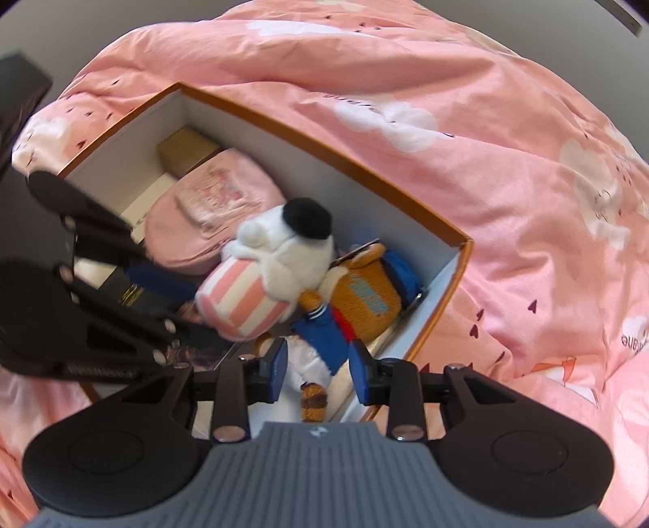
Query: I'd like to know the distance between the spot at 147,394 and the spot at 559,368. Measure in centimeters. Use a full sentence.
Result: Going straight from the spot at 147,394 to the spot at 559,368 covers 37.0 centimeters.
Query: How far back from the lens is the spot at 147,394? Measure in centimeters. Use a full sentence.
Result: Looking through the camera, the spot at 147,394 is about 7.1 centimeters away.
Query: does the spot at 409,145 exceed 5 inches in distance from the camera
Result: yes
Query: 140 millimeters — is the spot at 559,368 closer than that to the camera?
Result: no
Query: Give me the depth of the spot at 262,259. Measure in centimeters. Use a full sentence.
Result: The distance between the lens and the spot at 262,259 is 19.4 centimeters.
